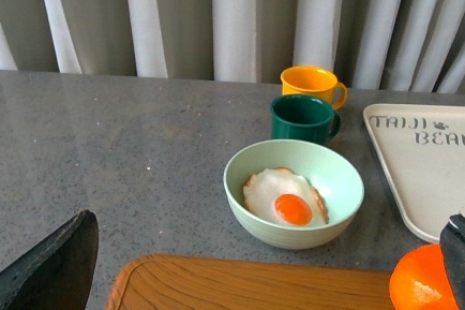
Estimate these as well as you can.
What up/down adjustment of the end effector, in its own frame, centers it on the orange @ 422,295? You'd move 6.6 in down.
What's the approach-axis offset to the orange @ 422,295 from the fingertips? It's 4.6 in.
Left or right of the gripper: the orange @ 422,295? That's right.
